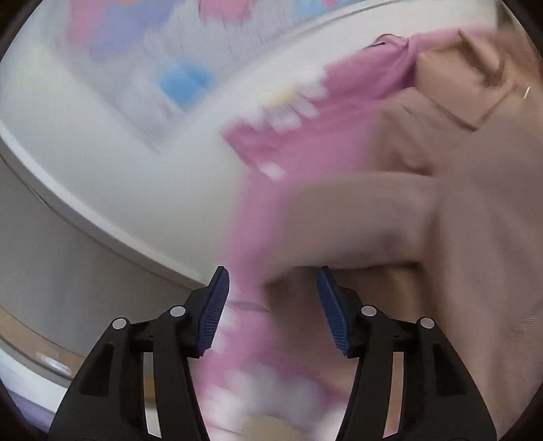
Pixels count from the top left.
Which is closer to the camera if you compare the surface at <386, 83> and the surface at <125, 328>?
That would be the surface at <125, 328>.
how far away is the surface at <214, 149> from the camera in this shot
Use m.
It's roughly 0.404m from the lens.
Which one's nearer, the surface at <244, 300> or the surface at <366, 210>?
That would be the surface at <366, 210>.
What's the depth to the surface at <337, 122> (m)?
0.249m.
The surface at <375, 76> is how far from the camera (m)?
Depth: 0.194m.
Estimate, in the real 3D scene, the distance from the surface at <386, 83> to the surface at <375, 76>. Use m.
0.018m or so.
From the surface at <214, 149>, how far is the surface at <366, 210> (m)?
0.367m or so.
